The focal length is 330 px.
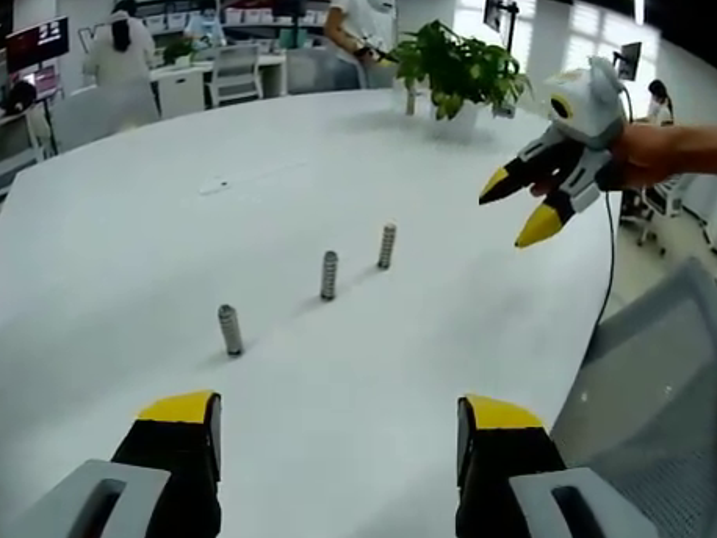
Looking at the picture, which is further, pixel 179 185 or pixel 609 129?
pixel 179 185

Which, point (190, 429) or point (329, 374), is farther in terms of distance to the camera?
point (329, 374)

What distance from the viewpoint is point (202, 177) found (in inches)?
21.47

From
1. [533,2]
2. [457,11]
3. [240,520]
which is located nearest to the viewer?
[240,520]

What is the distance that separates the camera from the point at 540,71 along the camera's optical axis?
4.163m

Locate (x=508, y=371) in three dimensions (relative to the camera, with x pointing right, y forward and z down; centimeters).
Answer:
(14.6, 29.1, 10.2)

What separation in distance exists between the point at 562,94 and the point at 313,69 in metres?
2.903

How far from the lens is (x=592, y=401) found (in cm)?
27.4

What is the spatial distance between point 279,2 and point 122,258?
13.772ft

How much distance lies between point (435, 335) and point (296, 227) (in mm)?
238

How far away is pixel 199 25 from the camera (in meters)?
2.999

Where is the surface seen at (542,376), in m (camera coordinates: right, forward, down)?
(0.186, 0.286, 0.111)

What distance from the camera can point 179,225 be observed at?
42.1cm

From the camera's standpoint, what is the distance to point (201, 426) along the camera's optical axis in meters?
0.082

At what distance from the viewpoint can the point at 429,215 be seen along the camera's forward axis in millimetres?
505

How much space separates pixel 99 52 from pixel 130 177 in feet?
6.487

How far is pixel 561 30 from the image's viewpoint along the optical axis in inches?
142.10

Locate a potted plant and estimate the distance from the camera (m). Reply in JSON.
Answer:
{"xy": [459, 71], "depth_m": 0.697}
